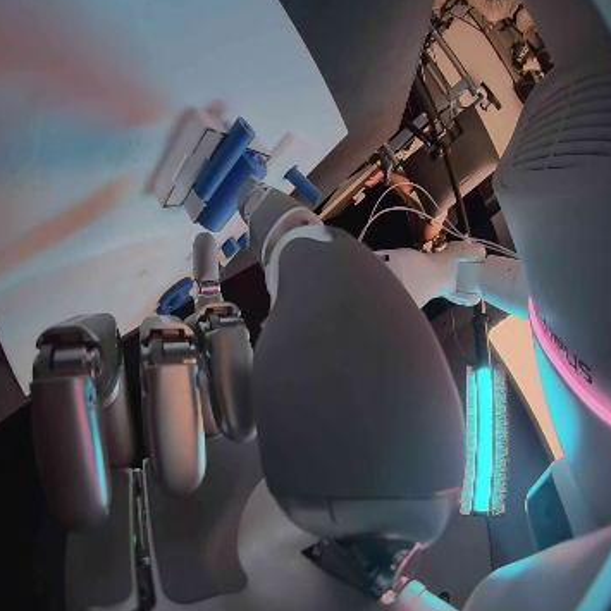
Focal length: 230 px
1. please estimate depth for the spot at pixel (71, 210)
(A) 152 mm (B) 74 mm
B
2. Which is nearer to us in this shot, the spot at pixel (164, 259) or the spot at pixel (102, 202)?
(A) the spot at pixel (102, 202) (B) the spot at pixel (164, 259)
A
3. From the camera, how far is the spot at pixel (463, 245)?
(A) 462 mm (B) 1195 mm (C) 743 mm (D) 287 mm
A
